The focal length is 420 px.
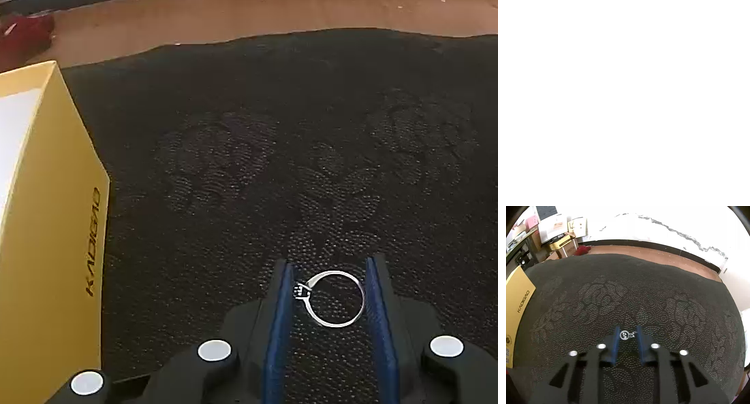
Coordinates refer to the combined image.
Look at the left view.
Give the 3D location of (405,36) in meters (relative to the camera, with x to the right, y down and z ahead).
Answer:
(0.155, -0.168, 0.380)

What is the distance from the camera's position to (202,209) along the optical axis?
27.9 centimetres

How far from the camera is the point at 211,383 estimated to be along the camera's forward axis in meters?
0.076

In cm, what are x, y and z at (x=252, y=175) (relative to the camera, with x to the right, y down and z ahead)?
(0.2, -1.9, 29.2)

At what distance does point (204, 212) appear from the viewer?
0.911ft

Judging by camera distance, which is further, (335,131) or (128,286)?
(335,131)

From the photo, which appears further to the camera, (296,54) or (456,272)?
(296,54)

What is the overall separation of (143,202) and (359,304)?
0.159 m

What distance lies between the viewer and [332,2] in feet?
4.118

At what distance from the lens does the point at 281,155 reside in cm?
30.1

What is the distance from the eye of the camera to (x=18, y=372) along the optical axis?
0.134 metres

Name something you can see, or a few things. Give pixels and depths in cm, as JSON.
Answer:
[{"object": "dark floral rug", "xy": [389, 145], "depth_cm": 29.7}, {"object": "wooden floor", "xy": [322, 4], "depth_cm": 125.2}]

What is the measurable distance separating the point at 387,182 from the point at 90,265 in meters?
0.202

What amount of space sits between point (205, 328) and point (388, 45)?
0.308m

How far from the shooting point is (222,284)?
246 mm

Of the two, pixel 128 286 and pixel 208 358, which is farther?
pixel 128 286

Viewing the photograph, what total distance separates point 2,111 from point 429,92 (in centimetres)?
33.2

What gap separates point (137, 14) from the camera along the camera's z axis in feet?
4.311
